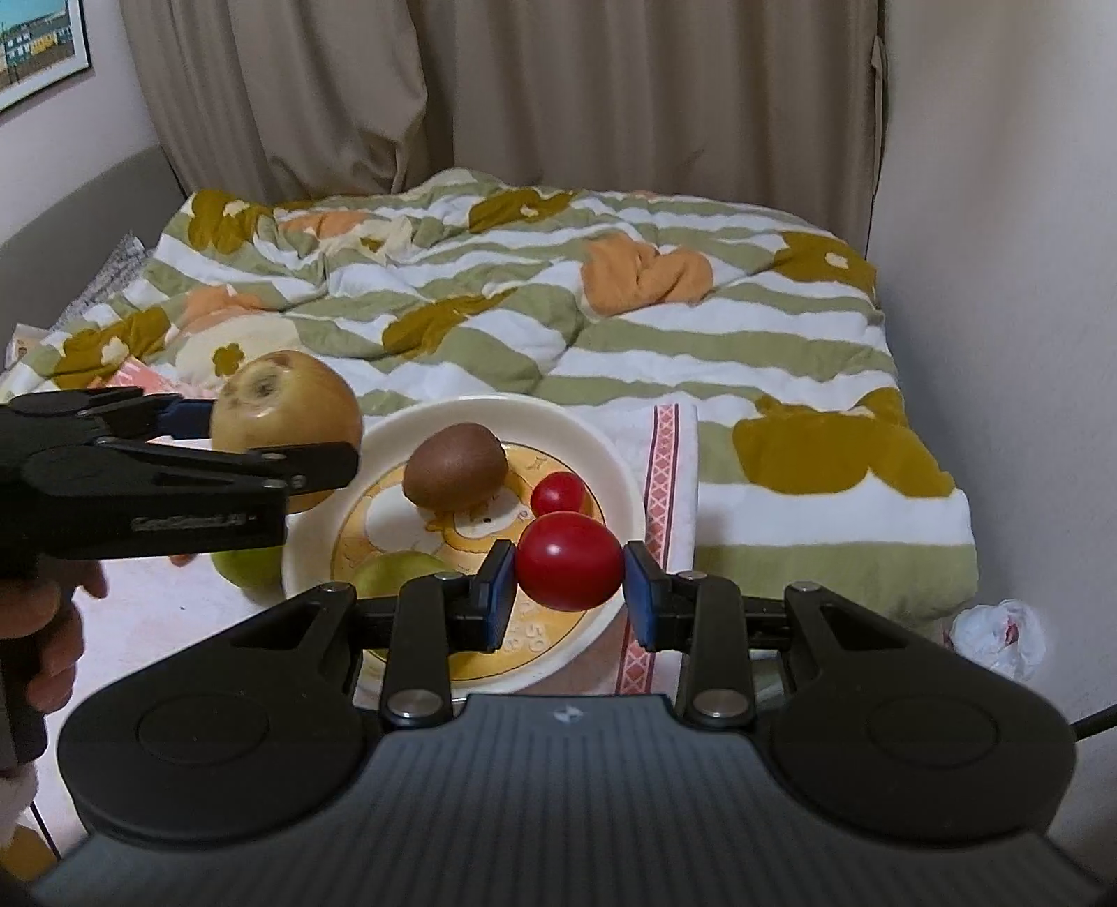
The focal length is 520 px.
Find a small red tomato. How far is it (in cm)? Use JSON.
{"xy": [567, 559], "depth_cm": 12.9}
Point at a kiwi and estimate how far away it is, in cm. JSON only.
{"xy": [459, 467], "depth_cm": 28.9}
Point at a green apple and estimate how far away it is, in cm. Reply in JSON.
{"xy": [253, 568], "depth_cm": 25.6}
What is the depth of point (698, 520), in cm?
44.9
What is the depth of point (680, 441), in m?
0.34
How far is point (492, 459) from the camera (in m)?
0.29
